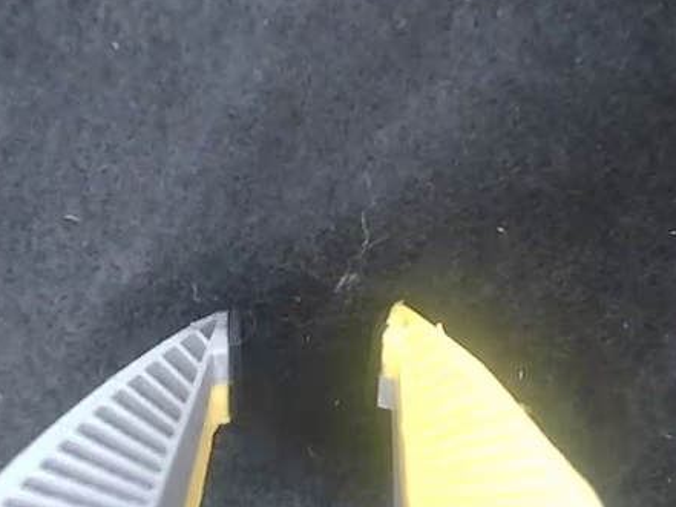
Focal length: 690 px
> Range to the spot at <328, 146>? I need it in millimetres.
Around 92mm.
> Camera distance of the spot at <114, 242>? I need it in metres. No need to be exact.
Roughly 0.09m from the viewpoint.
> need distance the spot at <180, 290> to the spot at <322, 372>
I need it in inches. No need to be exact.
I get 1in.
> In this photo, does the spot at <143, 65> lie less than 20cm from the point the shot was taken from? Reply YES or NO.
YES
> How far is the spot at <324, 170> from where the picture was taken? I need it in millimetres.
Looks like 93mm.
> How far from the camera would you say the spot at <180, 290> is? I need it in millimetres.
That's 97mm.
